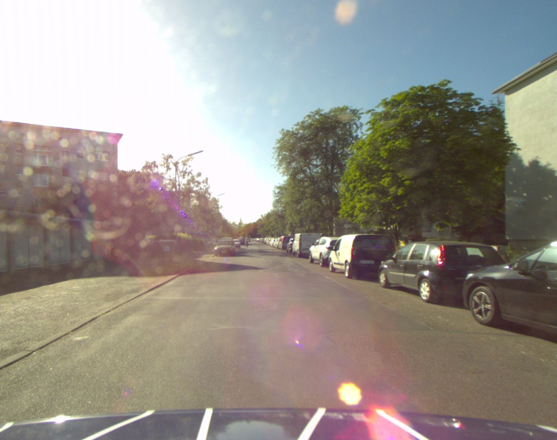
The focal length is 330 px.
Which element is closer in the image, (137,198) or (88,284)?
(88,284)

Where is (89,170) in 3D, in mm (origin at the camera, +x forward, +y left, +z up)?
(41129, 25487, 6755)

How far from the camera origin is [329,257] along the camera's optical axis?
16168mm

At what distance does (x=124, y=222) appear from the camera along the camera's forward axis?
27098 millimetres

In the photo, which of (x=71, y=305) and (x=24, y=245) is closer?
(x=71, y=305)

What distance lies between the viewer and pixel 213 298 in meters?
9.05

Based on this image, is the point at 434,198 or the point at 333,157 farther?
the point at 333,157

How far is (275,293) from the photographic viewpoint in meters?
10.1

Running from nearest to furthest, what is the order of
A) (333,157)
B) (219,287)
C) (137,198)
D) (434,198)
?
(219,287) → (434,198) → (333,157) → (137,198)

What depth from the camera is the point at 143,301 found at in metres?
8.68

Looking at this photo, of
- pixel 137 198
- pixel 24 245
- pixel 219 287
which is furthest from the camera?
pixel 137 198

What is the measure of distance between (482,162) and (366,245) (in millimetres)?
9862

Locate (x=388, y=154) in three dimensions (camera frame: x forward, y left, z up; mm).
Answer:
(21017, -5907, 3650)

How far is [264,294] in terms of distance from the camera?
9.77 meters

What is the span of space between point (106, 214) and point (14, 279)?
43.7 feet

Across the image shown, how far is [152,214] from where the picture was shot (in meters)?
57.4

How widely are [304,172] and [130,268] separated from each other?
39835 mm

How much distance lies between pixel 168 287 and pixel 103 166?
37.8 m

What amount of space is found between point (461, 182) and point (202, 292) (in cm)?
1638

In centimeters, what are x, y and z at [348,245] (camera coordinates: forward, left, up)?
(1369, -254, -103)

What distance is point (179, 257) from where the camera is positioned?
26.0 metres

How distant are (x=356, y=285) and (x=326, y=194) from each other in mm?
37493

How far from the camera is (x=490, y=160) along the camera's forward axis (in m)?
24.3
